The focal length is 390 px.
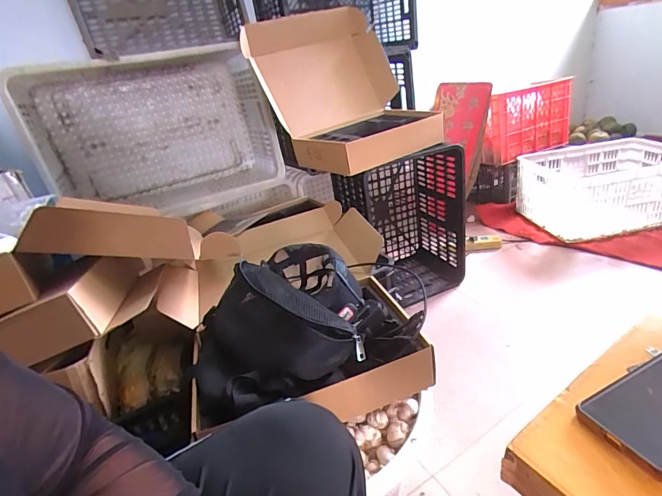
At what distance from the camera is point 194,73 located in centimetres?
116.0

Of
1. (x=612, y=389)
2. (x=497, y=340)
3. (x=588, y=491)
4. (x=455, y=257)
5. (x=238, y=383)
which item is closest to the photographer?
(x=588, y=491)

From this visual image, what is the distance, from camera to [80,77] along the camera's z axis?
3.454 ft

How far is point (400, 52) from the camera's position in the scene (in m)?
1.305

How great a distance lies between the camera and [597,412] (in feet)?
0.963

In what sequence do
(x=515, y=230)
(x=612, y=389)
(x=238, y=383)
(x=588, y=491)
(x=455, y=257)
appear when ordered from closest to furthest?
(x=588, y=491), (x=612, y=389), (x=238, y=383), (x=455, y=257), (x=515, y=230)

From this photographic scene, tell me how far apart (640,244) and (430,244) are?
72.8 centimetres

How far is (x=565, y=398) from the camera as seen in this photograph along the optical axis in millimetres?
324

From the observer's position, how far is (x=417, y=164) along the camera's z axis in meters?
1.277

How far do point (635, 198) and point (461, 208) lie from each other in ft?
2.276

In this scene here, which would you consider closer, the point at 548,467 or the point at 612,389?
the point at 548,467

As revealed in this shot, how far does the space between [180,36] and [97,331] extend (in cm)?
84.2

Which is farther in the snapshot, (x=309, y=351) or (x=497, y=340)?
(x=497, y=340)

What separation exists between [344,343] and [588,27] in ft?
8.388

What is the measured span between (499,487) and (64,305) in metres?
0.796

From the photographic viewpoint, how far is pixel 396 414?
625 millimetres

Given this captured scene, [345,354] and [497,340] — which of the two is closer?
[345,354]

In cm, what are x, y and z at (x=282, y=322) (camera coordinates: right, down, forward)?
(-7.1, 11.4, 61.4)

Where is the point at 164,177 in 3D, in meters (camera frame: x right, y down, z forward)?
(-0.500, -0.217, 1.256)

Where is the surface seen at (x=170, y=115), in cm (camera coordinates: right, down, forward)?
(-45.9, -38.6, 119.6)

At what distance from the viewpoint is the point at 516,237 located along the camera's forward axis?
4.830 feet

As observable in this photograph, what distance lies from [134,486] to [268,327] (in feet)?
1.108

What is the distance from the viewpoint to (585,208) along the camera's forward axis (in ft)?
4.626
